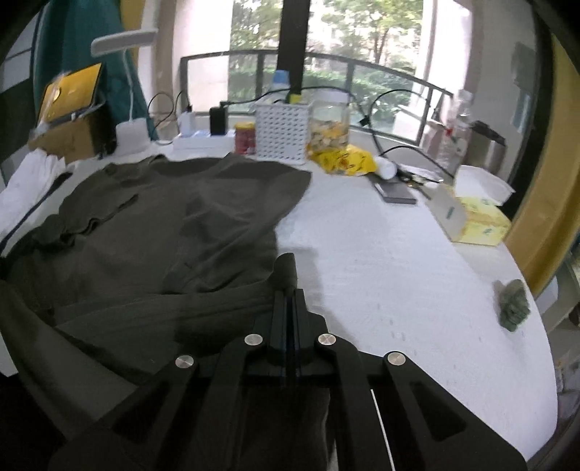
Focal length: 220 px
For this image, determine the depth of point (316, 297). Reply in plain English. Looking through the camera, point (316, 297) is about 0.6 ft away.
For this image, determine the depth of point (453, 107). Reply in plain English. Looking through the camera, point (453, 107) is about 4.3 ft away.
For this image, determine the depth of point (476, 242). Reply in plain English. Looking through the camera, point (476, 242) is about 0.8 ft away.
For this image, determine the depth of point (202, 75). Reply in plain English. Looking through the camera, point (202, 75) is about 5.2 ft away.
